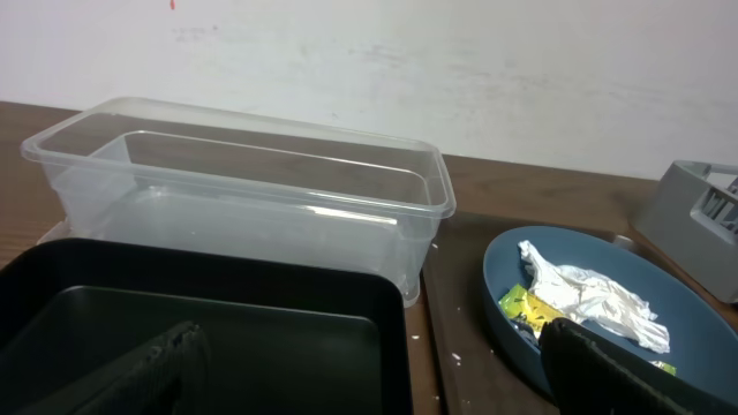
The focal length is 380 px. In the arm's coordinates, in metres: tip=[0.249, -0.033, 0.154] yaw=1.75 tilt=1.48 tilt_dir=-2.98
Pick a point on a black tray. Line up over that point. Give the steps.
Black tray: at (208, 317)
Spot straight below the gripper: below the image
Gap right in the image ≈ -0.096 m
Gap up in the image ≈ 0.134 m
Image right, in the arm's axes = (cos(yaw), sin(yaw)) = (cos(1.75), sin(1.75)) = (-0.178, 0.984)
Image up, in the arm's axes = (-sin(yaw), cos(yaw)) = (-0.984, -0.178)
Move = gap right × image right + gap up × image up = -0.096 × (-0.178, 0.984) + 0.134 × (-0.984, -0.178) = (-0.115, -0.118) m
New position = tip + move = (0.249, -0.033) + (-0.115, -0.118) = (0.134, -0.151) m
Distance to move = √((-0.115)² + (-0.118)²) = 0.165 m
Lined up to begin with (within 0.02 m)? 0.165 ≥ 0.02, so no
